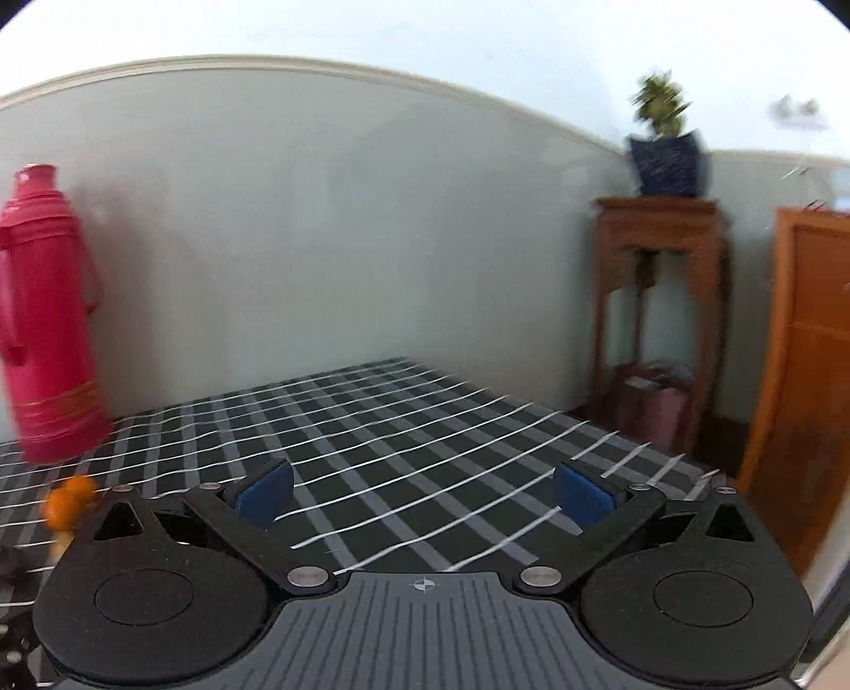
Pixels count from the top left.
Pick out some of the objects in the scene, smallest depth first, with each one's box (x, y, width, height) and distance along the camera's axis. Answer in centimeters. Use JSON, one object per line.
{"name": "potted plant", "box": [628, 72, 78, 125], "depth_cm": 69.3}
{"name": "pink bag", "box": [605, 364, 87, 89], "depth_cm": 81.9}

